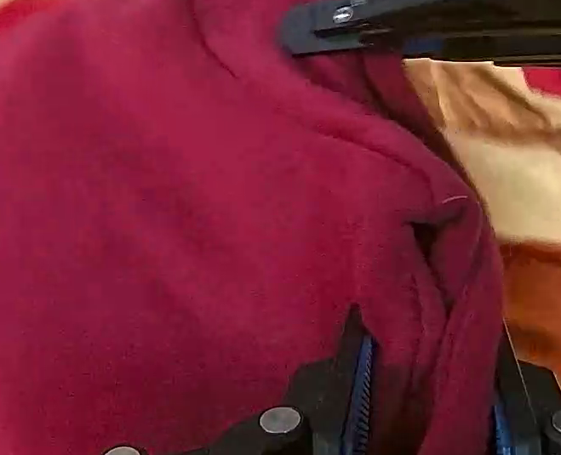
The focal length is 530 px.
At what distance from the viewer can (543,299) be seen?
0.853 feet

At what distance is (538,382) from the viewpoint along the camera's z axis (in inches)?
3.28

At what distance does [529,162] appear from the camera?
311 millimetres

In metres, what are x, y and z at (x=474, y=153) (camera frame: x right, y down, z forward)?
(0.115, -0.044, 0.296)

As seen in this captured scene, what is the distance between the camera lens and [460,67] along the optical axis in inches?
16.05

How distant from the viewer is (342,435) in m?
0.077

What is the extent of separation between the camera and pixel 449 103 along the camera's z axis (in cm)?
37.6

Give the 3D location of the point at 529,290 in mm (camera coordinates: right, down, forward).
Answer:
(134, 36, 261)

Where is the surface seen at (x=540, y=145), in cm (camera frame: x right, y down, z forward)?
(19.2, -6.2, 35.2)

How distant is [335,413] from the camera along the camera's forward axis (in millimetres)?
82

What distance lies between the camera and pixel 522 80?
42.9 cm

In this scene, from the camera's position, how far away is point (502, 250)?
270mm
